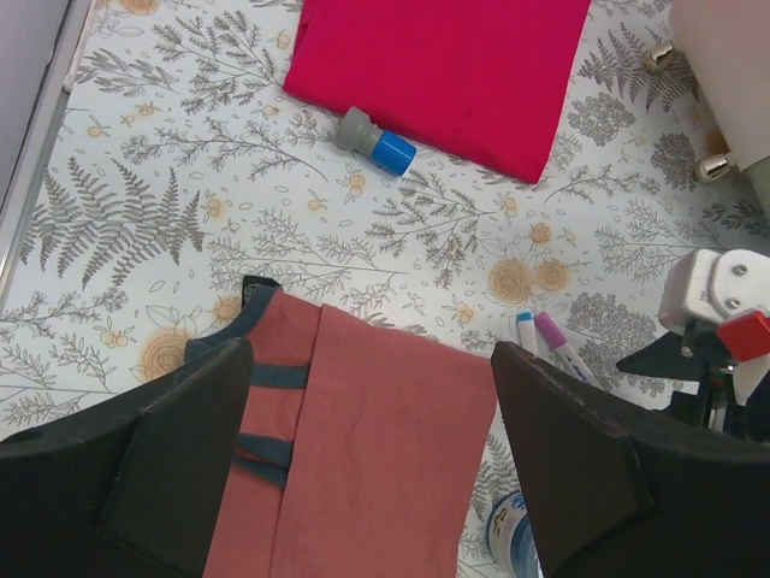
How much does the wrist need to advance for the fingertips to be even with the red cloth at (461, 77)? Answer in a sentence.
Along the tool axis, the red cloth at (461, 77) sits beyond the tool tip by 0.331 meters.
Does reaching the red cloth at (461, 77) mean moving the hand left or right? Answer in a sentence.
From the hand's current position, the red cloth at (461, 77) is to the right.
